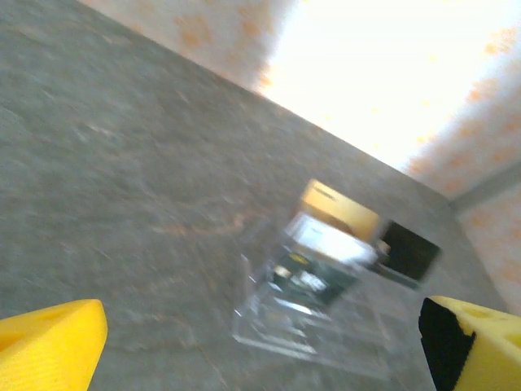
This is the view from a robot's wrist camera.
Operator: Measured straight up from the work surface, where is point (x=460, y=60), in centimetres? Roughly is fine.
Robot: Roughly 23 cm
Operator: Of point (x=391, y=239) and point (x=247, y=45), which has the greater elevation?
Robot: Point (x=391, y=239)
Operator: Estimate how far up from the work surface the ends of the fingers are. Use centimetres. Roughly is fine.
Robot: Roughly 18 cm
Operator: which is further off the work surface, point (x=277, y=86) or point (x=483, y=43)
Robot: Point (x=483, y=43)
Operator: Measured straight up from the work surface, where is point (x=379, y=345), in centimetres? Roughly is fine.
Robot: Roughly 0 cm
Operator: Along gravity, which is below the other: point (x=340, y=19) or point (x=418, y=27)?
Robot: Point (x=340, y=19)
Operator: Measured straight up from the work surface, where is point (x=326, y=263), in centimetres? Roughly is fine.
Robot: Roughly 8 cm
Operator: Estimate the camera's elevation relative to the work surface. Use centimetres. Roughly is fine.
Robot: Roughly 25 cm
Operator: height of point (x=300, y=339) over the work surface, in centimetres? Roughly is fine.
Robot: Roughly 0 cm
